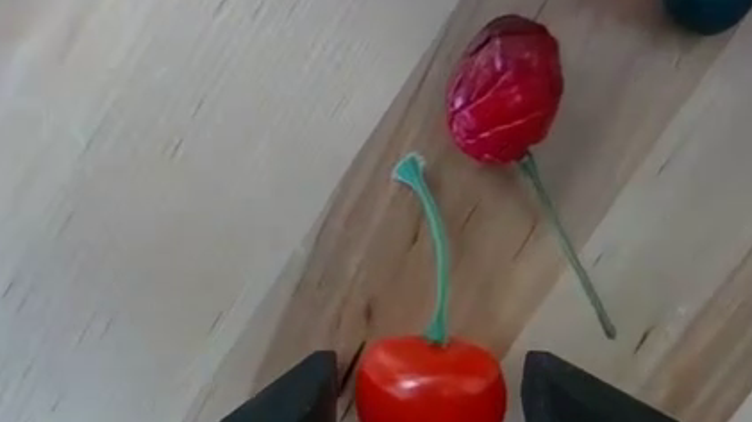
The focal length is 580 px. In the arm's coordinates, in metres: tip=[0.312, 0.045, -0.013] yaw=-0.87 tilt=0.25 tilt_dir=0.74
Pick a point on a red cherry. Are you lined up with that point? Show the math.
Red cherry: pixel (431, 406)
Spot straight below the gripper: (441, 382)
Error right in the picture ≈ -0.003 m
Error up in the picture ≈ -0.001 m
Picture right, in the arm's axes = (cos(yaw), sin(yaw)) = (cos(-0.87), sin(-0.87)) = (0.645, -0.764)
Picture up, in the arm's axes = (-sin(yaw), cos(yaw)) = (0.764, 0.645)
Move = error right × picture right + error up × picture up = -0.003 × (0.645, -0.764) + (-0.001) × (0.764, 0.645) = (-0.003, 0.002) m
New position = tip + move = (0.312, 0.045) + (-0.003, 0.002) = (0.309, 0.047) m
Length of the move = √((-0.003)² + 0.002²) = 0.004 m
Lined up (within 0.02 m)? 0.004 < 0.02, so yes
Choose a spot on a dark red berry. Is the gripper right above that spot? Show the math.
Dark red berry: pixel (506, 86)
Spot straight below the gripper: (441, 382)
Error right in the picture ≈ 0.008 m
Error up in the picture ≈ 0.050 m
Picture right, in the arm's axes = (cos(yaw), sin(yaw)) = (cos(-0.87), sin(-0.87)) = (0.645, -0.764)
Picture up, in the arm's axes = (-sin(yaw), cos(yaw)) = (0.764, 0.645)
Move = error right × picture right + error up × picture up = 0.008 × (0.645, -0.764) + 0.050 × (0.764, 0.645) = (0.043, 0.026) m
New position = tip + move = (0.312, 0.045) + (0.043, 0.026) = (0.355, 0.071) m
Length of the move = √(0.043² + 0.026²) = 0.050 m
Lined up (within 0.02 m)? 0.050 ≥ 0.02, so no
